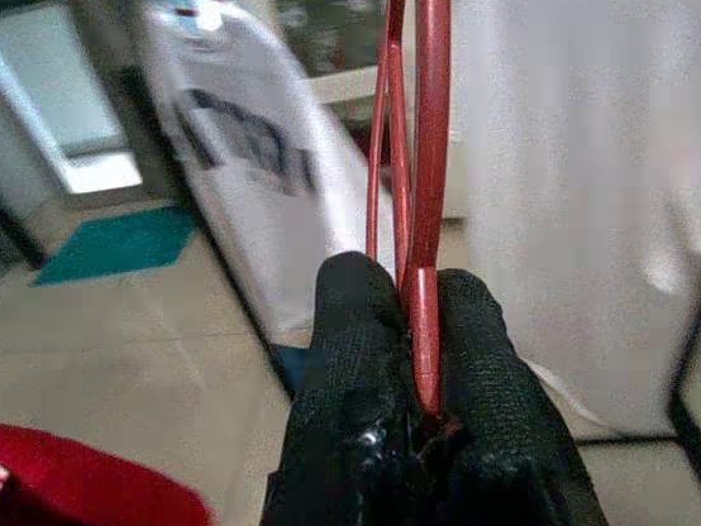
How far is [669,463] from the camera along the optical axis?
84.2 cm

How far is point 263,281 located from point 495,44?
47.5cm

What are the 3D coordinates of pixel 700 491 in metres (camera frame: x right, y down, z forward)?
(0.561, 0.366, 0.812)

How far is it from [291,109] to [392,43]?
0.364 metres

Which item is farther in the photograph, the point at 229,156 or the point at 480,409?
the point at 229,156

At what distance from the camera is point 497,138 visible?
0.626 meters

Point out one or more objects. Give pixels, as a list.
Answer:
- red hanger (429, 197)

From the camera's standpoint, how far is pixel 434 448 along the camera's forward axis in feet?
0.202

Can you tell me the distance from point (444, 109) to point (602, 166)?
564 millimetres

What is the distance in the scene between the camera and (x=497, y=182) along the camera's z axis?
26.25 inches

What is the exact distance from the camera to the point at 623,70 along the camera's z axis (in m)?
0.475

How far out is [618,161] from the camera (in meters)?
0.534

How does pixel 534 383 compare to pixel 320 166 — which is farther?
pixel 320 166

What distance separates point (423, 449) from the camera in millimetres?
62

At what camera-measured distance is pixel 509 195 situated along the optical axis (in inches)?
26.44

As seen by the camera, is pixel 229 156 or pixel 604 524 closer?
pixel 604 524

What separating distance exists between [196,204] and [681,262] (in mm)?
596

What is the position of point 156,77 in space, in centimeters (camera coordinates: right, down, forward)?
(-23.4, -22.4, 61.0)
